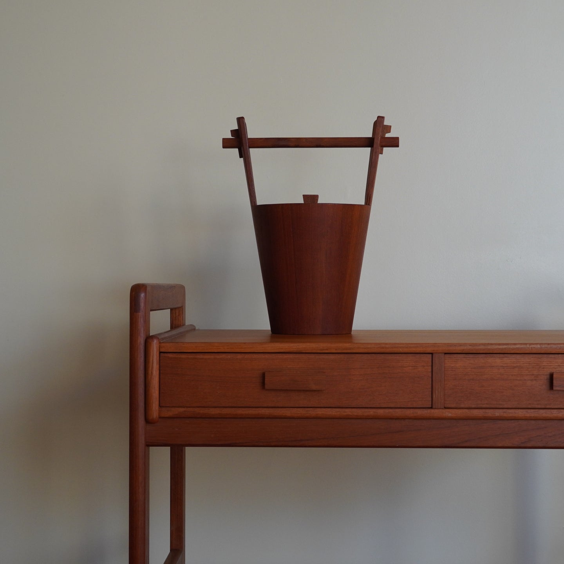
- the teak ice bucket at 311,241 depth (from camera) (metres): 1.54
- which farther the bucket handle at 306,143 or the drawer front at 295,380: bucket handle
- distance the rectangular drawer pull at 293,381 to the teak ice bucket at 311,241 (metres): 0.27
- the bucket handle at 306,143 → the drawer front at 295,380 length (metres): 0.47
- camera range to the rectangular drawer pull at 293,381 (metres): 1.41
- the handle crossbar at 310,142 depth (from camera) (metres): 1.63
